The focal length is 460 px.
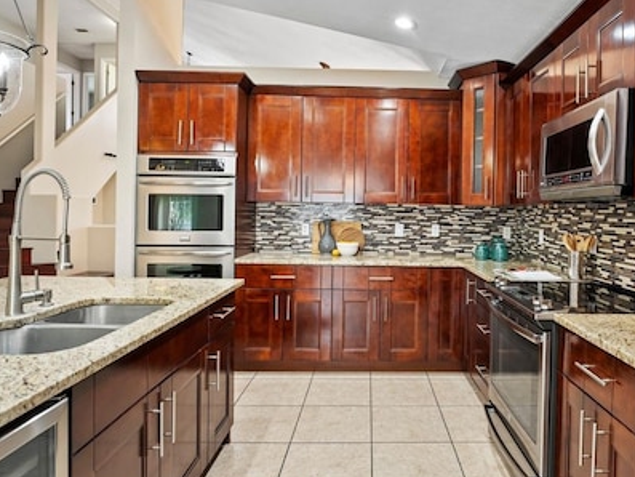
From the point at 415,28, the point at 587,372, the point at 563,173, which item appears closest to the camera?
the point at 587,372

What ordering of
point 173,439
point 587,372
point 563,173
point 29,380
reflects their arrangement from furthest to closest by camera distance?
point 563,173, point 173,439, point 587,372, point 29,380

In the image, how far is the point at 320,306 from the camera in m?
3.81

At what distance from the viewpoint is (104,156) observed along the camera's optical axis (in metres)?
6.36

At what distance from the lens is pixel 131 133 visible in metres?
3.87

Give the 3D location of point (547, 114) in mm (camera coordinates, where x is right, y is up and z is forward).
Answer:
(1456, 782, 2674)

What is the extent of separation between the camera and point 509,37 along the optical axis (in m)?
2.93

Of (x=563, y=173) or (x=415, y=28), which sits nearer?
(x=563, y=173)

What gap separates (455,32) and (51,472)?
10.2 ft

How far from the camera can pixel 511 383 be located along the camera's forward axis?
2.19 meters

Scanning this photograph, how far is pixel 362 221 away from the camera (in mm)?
4345

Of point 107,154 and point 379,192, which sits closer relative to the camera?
point 379,192

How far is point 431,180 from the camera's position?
3962 mm

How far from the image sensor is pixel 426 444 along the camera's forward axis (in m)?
2.60

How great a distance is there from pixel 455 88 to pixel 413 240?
145 centimetres

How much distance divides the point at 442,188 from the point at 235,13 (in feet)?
8.53

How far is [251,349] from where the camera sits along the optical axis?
12.8ft

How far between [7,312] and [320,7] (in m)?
2.58

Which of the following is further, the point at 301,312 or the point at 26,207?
the point at 26,207

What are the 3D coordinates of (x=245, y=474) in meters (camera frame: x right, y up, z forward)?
(-0.34, -1.18, 2.42)

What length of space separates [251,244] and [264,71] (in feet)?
5.53

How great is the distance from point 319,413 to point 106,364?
1.99m

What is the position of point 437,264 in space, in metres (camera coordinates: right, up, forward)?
(1.00, -0.22, 3.65)
